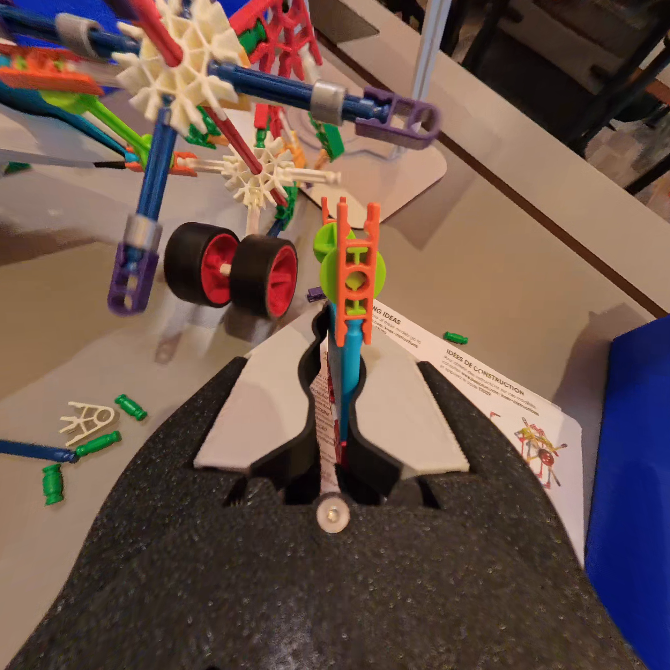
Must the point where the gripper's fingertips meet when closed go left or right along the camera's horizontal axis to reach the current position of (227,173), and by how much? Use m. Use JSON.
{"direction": "left", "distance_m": 0.057}

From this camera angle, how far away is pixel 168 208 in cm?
21.3

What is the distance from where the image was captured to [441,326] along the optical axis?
224 mm

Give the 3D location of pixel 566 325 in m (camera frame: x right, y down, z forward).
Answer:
(0.206, -0.008, 0.251)

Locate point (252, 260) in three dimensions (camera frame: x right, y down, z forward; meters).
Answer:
(-0.040, -0.036, 0.135)

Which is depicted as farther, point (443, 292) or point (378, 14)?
point (378, 14)

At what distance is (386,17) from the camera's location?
41.7 centimetres

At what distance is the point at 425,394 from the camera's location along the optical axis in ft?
0.27

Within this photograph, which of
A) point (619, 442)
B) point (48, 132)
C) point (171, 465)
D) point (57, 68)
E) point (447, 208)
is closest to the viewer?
point (171, 465)

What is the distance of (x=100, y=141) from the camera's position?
14.2cm

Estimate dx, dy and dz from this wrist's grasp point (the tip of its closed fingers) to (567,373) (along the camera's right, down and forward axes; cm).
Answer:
(19.0, 4.7, 7.8)

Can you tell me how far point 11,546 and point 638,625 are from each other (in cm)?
29.8

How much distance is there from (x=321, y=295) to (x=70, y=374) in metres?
0.15

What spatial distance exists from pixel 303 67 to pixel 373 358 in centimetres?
13.9

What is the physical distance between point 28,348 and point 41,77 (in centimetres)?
13.7

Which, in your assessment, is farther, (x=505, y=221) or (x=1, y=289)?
(x=505, y=221)

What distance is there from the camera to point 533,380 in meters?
0.22

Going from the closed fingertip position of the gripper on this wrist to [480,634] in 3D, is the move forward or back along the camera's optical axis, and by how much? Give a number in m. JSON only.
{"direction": "back", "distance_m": 0.114}

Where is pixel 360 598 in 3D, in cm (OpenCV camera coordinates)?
(0.4, 3.9, 4.2)

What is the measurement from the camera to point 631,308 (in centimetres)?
27.8

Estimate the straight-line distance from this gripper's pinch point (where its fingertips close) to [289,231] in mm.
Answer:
109

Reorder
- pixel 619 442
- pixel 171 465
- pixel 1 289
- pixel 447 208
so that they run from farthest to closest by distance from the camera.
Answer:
pixel 447 208
pixel 619 442
pixel 1 289
pixel 171 465

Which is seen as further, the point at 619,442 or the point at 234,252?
the point at 619,442

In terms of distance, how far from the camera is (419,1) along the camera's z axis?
6.237 feet

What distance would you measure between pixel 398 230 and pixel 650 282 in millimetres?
287

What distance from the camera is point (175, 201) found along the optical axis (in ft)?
0.71

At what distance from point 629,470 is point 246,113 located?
411 mm
